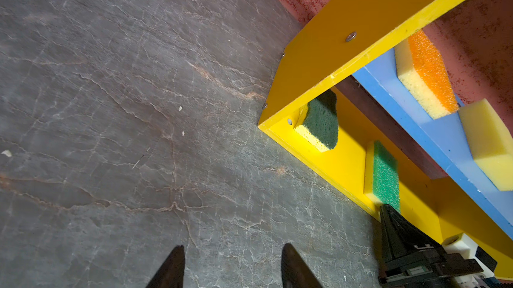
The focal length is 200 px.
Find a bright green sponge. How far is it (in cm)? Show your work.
Pixel: (381, 167)
Edge pixels: (379, 141), (382, 203)
Size in the image = √((382 − 379)² + (203 − 141)²) = 62 px
Physical size ≈ 11.6 cm
Depth = focal length × physical size ÷ size in the image = 200 × 11.6 ÷ 62 = 37.4 cm
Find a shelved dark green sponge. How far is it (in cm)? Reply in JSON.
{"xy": [317, 124], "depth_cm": 30.6}
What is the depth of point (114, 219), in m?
0.171
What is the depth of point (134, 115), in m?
0.207
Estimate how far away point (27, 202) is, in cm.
14.8
